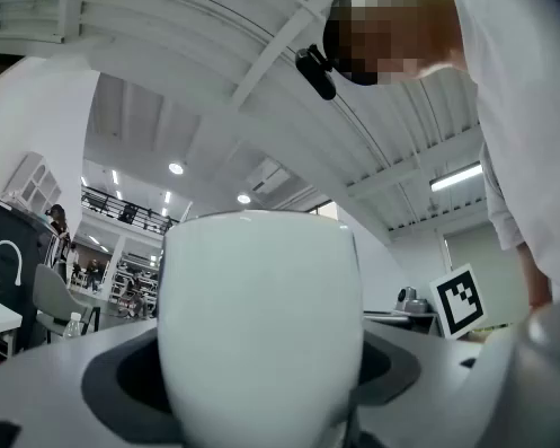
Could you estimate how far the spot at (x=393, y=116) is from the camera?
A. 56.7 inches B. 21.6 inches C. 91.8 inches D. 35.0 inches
A

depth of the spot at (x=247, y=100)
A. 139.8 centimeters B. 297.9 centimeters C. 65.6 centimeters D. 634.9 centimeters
A

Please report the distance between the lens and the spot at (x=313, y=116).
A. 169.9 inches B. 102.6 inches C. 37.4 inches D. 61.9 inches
D

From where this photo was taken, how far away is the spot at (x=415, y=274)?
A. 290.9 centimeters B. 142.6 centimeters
A

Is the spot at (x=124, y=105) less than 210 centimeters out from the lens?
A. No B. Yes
A

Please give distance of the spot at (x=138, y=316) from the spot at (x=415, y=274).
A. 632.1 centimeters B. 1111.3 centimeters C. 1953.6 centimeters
A

